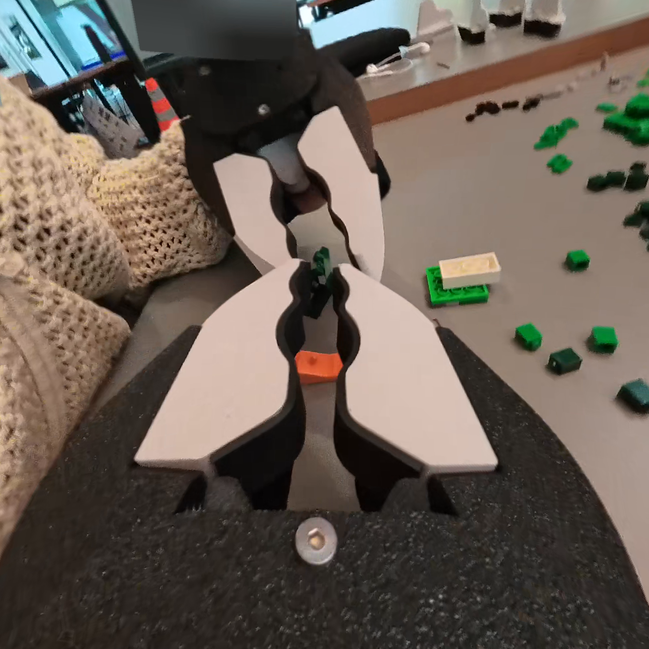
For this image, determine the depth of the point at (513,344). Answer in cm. 18.9
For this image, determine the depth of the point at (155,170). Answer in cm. 25.9
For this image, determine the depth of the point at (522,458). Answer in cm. 6.7
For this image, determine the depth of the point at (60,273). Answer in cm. 19.9
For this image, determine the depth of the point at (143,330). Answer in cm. 28.4
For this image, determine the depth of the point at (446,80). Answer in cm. 41.2
